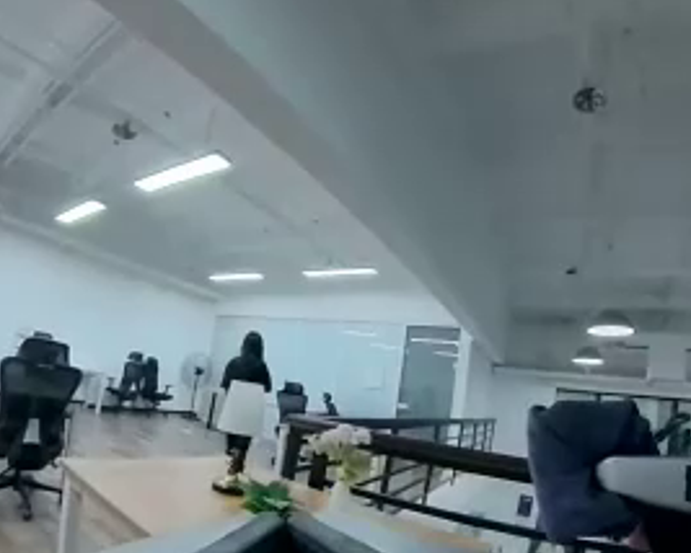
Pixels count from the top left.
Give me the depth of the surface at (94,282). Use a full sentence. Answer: Measured from the camera, the surface at (94,282) is 5.35 metres away.
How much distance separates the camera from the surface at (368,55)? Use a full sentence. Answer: Measured from the camera, the surface at (368,55) is 2.01 metres away.
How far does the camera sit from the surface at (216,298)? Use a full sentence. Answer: The camera is separated from the surface at (216,298) by 6.64 metres.
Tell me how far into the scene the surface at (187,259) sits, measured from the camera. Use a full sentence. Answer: The distance from the camera to the surface at (187,259) is 6.08 metres.
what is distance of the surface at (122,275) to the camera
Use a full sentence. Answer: The distance from the camera to the surface at (122,275) is 5.75 metres.
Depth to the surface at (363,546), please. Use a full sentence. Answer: Seen from the camera, the surface at (363,546) lies at a depth of 0.08 metres.
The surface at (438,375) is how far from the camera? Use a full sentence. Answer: The picture puts the surface at (438,375) at a depth of 5.43 metres.
